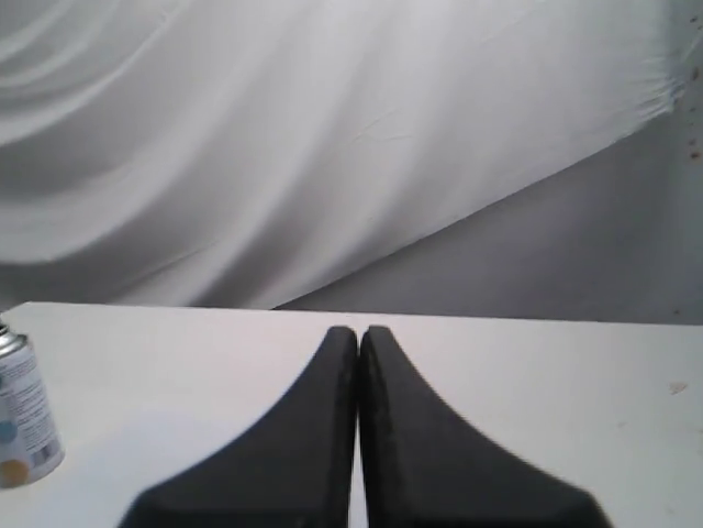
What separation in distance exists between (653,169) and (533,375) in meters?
0.426

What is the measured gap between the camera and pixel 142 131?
111.6cm

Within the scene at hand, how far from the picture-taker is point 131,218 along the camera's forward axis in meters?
1.160

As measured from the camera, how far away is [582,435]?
46.8cm

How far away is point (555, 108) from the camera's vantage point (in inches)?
32.94

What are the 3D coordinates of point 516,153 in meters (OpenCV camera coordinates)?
(0.267, -0.141, 0.873)

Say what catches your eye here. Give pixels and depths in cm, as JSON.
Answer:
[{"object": "can", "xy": [22, 413], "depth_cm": 50.7}]

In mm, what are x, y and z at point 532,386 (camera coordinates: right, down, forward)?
(182, 146, 546)

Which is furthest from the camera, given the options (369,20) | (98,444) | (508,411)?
(369,20)

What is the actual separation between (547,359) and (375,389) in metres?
0.551

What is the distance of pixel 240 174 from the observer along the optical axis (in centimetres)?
107.0

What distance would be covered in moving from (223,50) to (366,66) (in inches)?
10.76

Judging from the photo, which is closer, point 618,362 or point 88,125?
point 618,362

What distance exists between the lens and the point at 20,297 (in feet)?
4.522

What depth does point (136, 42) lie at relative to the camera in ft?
3.426

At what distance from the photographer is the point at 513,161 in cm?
87.8

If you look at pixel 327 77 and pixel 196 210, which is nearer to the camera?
pixel 327 77

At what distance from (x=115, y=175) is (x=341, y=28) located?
0.597 meters
